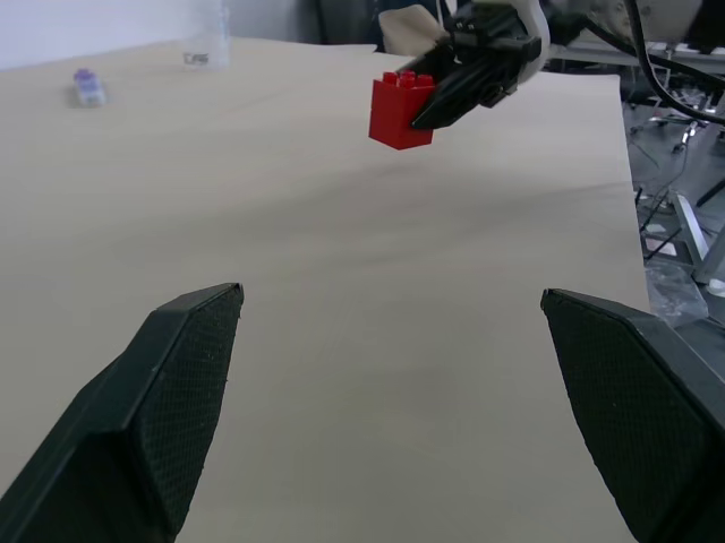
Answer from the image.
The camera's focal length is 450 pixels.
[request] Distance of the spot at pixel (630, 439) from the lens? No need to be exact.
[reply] The camera is 0.07 metres from the spot at pixel (630, 439).
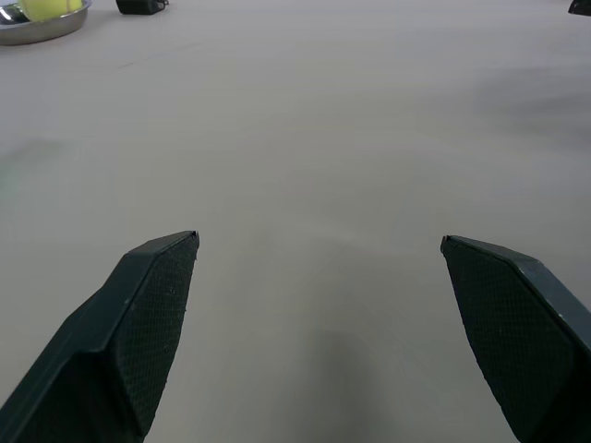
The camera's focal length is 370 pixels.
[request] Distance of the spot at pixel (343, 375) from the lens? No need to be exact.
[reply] The camera is 0.11 metres from the spot at pixel (343, 375).
